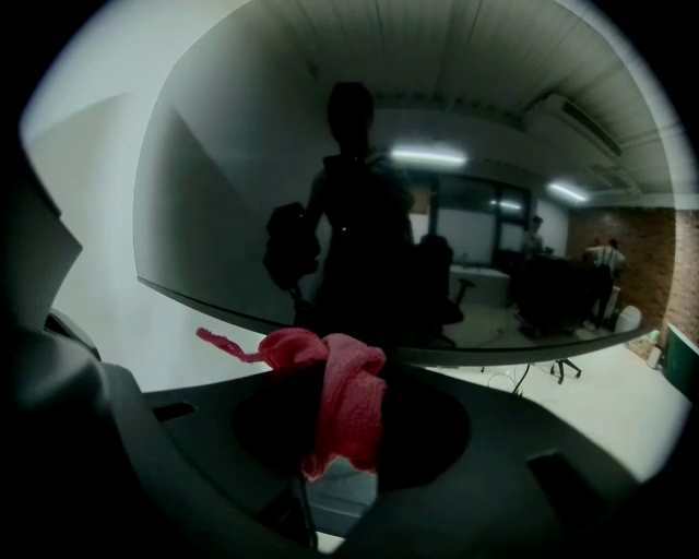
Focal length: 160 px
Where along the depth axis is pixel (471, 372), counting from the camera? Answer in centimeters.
114.5
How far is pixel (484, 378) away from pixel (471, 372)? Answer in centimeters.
12.7
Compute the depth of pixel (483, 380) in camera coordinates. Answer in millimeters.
1033
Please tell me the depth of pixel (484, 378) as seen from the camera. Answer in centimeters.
105.5
